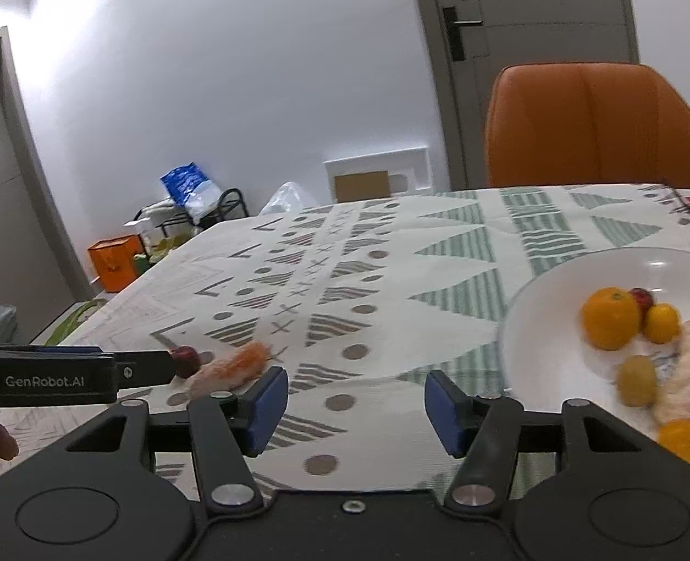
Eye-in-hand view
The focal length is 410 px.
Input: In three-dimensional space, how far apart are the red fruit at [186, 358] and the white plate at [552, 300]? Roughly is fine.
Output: 10 inches
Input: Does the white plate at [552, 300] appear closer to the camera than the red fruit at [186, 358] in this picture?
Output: yes
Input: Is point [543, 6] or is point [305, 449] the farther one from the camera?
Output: point [543, 6]
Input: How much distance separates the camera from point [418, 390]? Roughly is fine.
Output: 9 inches
